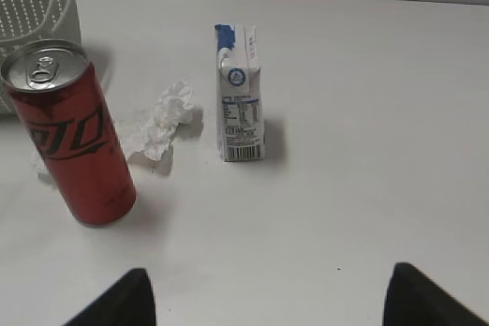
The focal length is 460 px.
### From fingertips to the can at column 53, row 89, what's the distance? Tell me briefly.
The separation between the fingertips and the can at column 53, row 89 measures 22.5 centimetres.

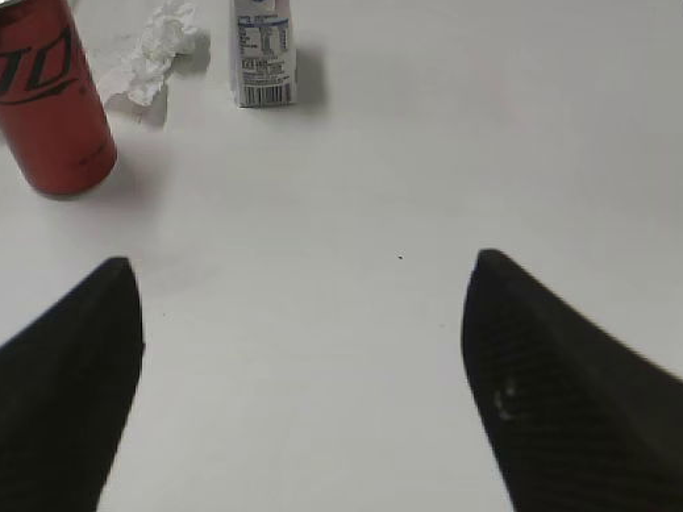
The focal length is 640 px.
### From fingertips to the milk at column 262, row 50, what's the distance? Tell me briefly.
The separation between the fingertips and the milk at column 262, row 50 measures 29.1 centimetres.

